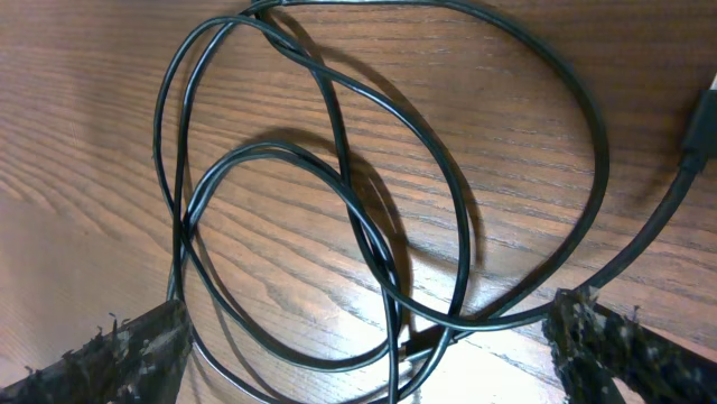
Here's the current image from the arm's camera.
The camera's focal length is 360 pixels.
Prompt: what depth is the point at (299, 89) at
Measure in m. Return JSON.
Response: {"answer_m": 0.195}

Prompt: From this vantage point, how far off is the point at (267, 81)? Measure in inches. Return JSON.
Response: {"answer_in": 8.1}

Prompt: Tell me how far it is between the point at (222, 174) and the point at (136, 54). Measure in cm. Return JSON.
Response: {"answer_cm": 11.9}

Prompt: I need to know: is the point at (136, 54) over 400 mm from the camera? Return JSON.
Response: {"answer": false}

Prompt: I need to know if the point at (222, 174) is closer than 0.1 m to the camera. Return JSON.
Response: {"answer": false}

